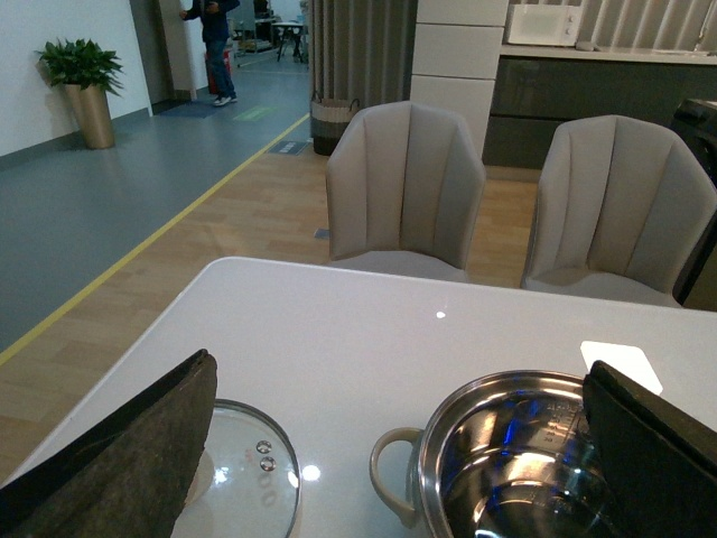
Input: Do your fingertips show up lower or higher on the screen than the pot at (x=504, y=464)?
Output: Higher
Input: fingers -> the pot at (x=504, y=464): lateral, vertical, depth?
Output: Right 12.7 cm / down 28.7 cm / forward 19.2 cm
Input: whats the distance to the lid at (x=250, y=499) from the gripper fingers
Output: 41.3 cm
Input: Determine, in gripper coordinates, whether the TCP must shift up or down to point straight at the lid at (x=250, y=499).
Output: Down
